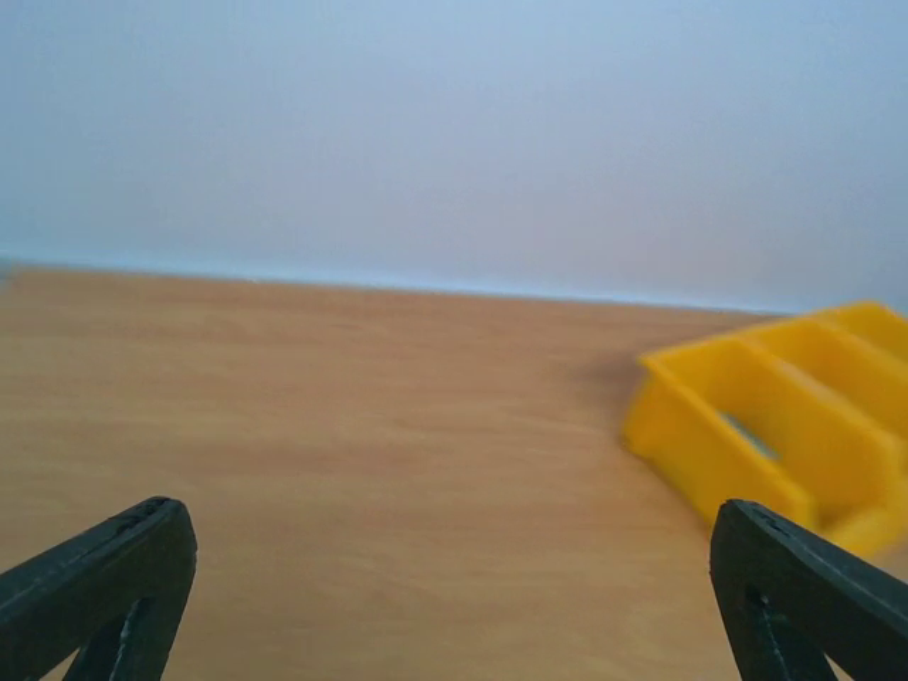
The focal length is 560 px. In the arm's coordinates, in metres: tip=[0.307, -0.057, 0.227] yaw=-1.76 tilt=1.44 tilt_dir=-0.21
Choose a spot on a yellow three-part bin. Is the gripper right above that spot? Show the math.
Yellow three-part bin: pixel (781, 414)
Spot straight below the gripper: below the image
Offset right in the image ≈ 0.293 m
Offset up in the image ≈ 0.275 m
Image right, in the arm's axes = (cos(yaw), sin(yaw)) = (cos(-1.76), sin(-1.76)) = (-0.188, -0.982)
Image up, in the arm's axes = (-sin(yaw), cos(yaw)) = (0.982, -0.188)
Move = offset right × image right + offset up × image up = 0.293 × (-0.188, -0.982) + 0.275 × (0.982, -0.188) = (0.215, -0.339) m
Goal = tip + move = (0.307, -0.057) + (0.215, -0.339) = (0.522, -0.396) m
Length of the move = √(0.215² + (-0.339)²) = 0.401 m
Lined up (within 0.02 m)? 0.401 ≥ 0.02, so no
